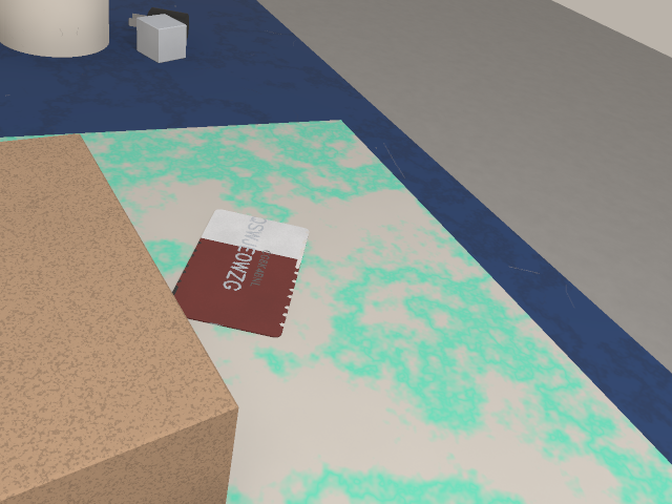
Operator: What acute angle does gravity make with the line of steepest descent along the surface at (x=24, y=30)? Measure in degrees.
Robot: 2 deg
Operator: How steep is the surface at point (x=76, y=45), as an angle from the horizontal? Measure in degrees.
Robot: 88 deg
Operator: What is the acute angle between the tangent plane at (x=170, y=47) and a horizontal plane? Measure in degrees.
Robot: 90 deg
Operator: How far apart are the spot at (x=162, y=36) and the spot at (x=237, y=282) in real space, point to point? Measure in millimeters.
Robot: 269 millimeters
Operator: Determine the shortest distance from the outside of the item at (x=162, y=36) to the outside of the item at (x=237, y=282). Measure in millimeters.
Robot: 205 millimeters
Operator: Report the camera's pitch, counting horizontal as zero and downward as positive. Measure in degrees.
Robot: 37 deg
